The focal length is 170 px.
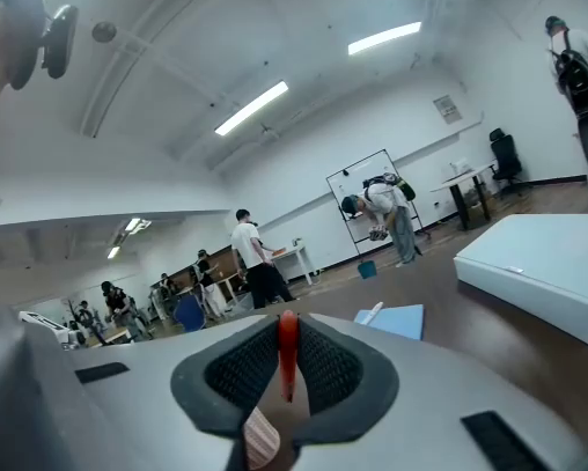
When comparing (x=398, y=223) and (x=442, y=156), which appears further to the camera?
(x=442, y=156)

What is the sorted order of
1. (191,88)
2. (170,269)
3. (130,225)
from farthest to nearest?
(170,269)
(130,225)
(191,88)

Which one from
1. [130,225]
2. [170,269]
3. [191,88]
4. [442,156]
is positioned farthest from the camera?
[170,269]

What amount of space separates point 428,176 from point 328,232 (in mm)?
2161

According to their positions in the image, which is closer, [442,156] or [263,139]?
[442,156]

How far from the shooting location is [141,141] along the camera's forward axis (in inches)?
83.92

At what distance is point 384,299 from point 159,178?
3328mm

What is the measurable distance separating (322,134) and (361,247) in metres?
2.29

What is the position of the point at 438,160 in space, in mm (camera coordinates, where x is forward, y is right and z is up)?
(2474, 2613, 1330)

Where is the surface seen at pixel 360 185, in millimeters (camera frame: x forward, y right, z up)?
(2888, 1172, 868)

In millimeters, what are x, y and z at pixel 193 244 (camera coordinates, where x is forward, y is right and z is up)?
(4332, -2699, -268)

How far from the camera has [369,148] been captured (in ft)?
9.31

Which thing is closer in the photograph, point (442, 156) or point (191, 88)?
point (191, 88)

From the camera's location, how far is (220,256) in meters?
4.00

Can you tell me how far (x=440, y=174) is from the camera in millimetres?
2506

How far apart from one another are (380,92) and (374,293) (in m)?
3.87

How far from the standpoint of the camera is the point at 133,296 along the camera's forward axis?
4033mm

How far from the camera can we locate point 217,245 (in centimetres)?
408.1

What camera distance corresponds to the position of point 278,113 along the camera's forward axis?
291.5 centimetres

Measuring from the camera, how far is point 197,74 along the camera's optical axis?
1570 millimetres

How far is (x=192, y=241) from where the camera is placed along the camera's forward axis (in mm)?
4325

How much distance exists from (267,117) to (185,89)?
1568mm

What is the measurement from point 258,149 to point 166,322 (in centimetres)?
512.4
